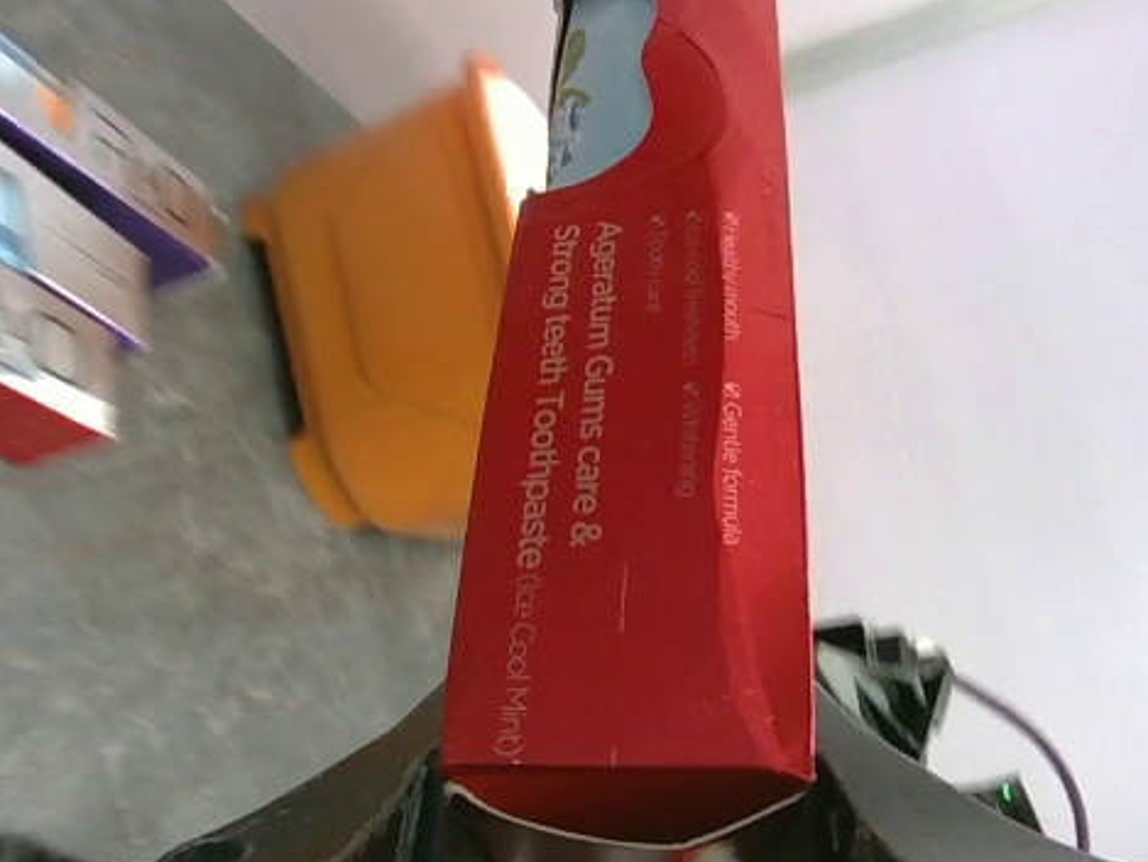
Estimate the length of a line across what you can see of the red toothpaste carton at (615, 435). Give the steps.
Actual size ≈ 3.9 cm
Endpoints: (483, 435), (799, 435)
Apparent size = 799 - 483 = 316 px
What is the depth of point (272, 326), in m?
0.578
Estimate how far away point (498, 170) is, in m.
0.516
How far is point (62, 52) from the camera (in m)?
0.452
